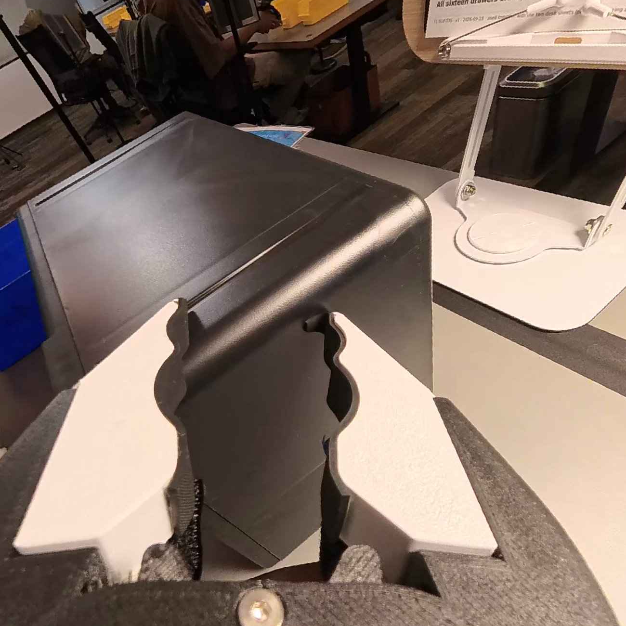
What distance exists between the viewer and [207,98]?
2.277 metres

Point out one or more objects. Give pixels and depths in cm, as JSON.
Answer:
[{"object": "white document stand", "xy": [550, 265], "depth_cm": 40.3}, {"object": "black cabinet", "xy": [200, 225], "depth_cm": 19.0}]

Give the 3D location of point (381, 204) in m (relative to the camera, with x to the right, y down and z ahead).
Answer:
(0.026, -0.043, 0.168)

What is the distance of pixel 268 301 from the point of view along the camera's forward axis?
0.472ft

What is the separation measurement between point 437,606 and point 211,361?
9.8cm

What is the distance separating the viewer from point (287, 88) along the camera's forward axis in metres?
2.487

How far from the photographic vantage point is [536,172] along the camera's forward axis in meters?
1.921

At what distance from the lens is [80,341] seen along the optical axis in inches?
5.89

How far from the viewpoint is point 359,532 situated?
0.069 m

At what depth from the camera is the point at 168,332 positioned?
0.365 feet

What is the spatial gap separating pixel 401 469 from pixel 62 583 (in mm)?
60

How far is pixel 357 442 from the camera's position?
81 mm

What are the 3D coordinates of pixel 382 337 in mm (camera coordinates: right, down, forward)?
(31, 13, 187)

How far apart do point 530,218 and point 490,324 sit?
0.147 m
